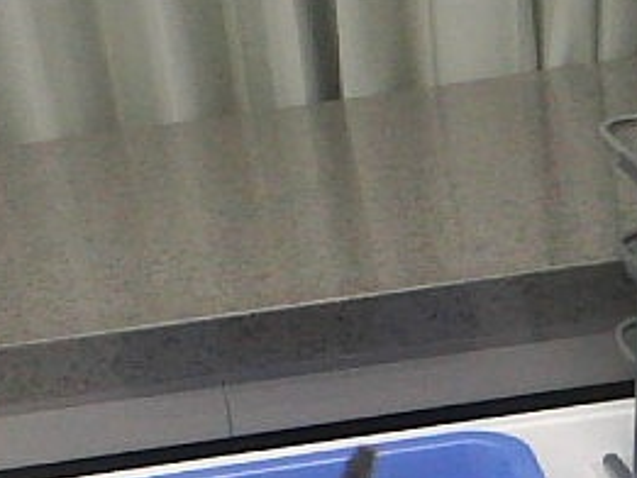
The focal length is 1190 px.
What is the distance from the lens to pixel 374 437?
71.7cm

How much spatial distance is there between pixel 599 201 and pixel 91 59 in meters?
0.589

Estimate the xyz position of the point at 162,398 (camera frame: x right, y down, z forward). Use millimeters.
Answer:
(-97, 100, 741)

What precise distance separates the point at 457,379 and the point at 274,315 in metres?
0.123

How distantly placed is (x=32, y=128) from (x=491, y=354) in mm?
627

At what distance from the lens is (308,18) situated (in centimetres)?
119.0

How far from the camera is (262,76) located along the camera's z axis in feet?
3.994

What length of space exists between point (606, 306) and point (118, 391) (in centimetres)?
30.4

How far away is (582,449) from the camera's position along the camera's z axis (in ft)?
2.281

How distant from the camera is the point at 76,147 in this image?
1.180 metres

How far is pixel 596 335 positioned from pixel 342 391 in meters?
0.160

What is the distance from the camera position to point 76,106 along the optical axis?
1.203m

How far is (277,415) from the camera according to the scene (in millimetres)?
751

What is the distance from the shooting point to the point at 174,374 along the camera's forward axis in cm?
73.5

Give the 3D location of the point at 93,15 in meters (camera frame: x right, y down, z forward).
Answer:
(-0.221, -0.218, 1.198)

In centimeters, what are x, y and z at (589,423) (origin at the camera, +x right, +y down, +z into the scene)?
(16.5, 11.2, 72.4)

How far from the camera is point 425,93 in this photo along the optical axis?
47.30 inches

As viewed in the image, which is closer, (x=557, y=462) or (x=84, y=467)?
(x=557, y=462)

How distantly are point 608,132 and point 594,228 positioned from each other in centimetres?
15.0
